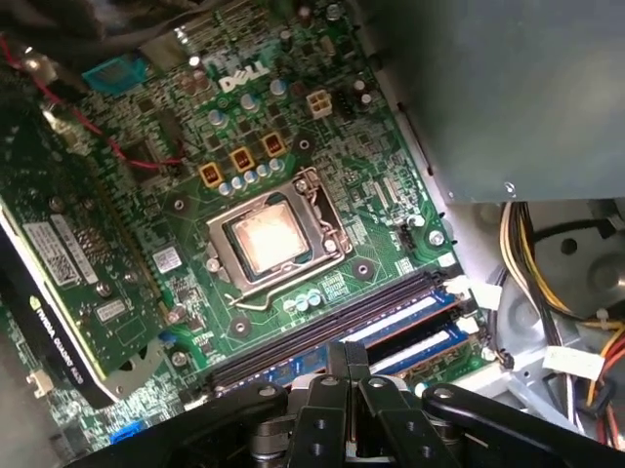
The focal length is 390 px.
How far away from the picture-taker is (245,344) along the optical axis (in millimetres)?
215

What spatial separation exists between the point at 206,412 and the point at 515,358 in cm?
19.7

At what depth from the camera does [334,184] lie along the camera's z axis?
0.209 m

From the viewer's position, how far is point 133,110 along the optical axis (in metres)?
0.205

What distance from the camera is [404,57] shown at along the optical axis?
0.182 m

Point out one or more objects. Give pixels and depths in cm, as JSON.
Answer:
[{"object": "processor socket", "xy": [265, 239], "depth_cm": 20.5}, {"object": "expansion card", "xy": [58, 284], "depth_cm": 14.2}]

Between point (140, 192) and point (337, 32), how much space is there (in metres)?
0.136

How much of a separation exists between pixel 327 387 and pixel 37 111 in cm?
18.6

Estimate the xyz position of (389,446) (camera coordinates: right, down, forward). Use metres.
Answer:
(0.017, 0.046, 0.085)

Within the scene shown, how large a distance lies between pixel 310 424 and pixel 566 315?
0.184 m

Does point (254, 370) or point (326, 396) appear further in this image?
point (254, 370)

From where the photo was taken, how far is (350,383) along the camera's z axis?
122 millimetres

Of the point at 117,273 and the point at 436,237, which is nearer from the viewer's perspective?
the point at 117,273

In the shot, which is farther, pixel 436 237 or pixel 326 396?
pixel 436 237

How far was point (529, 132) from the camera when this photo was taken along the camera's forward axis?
11.7 centimetres

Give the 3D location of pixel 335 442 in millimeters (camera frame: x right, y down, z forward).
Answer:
(5, 43, 81)

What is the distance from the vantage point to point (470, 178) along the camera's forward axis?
0.173 m

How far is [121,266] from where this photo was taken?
0.611 feet
